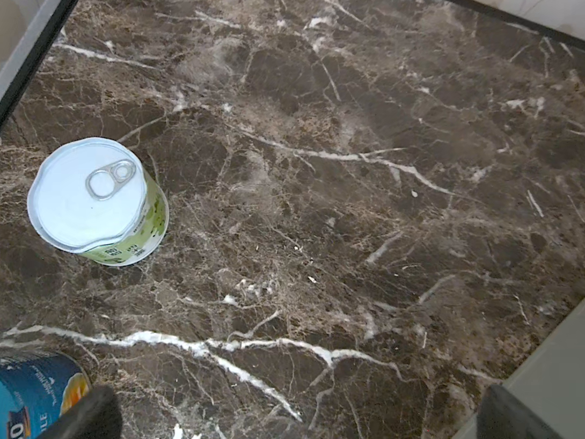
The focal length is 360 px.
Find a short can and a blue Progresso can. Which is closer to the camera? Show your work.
Short can: at (95, 200), depth ≈ 24.1 cm
Blue Progresso can: at (24, 388), depth ≈ 19.6 cm
Comparison: 19.6 < 24.1
Answer: blue Progresso can
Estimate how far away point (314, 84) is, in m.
0.352
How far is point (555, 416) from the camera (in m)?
0.290
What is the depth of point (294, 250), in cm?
30.7
